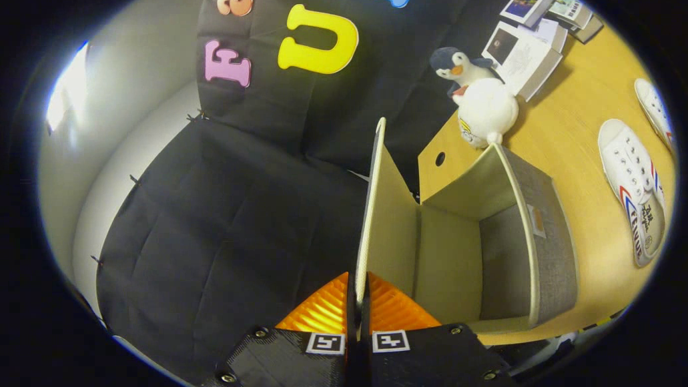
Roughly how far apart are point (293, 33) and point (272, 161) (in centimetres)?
69.6

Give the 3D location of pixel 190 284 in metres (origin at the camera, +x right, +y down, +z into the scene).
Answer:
(-0.596, 0.402, 0.616)

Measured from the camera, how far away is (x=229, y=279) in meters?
0.691

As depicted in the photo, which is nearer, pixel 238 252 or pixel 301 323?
pixel 301 323

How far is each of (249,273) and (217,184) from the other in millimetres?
475

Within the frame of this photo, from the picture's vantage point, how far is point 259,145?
3.513 ft

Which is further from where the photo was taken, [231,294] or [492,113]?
[231,294]

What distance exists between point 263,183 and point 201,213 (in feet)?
1.091

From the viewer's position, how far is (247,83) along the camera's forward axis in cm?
83.6

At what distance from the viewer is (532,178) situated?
0.636ft

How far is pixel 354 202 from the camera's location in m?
1.045

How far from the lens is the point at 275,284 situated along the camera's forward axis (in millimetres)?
742

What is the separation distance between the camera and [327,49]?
64.7 centimetres

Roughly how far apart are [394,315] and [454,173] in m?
0.630

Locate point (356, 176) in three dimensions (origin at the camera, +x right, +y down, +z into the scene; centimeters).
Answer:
(6.1, -10.1, 112.5)

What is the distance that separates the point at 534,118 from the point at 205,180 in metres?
1.198

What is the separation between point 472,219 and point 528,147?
214mm

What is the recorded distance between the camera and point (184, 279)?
614 millimetres

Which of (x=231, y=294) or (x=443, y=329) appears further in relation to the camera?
(x=231, y=294)

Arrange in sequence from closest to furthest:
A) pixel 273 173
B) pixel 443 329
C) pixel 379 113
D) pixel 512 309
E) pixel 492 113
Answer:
pixel 443 329 → pixel 512 309 → pixel 492 113 → pixel 379 113 → pixel 273 173

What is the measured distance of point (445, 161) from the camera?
0.689 meters

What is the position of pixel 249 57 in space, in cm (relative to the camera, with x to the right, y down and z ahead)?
(-42.2, -67.0, 70.6)

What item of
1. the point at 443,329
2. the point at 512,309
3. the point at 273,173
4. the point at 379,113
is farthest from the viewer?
the point at 273,173
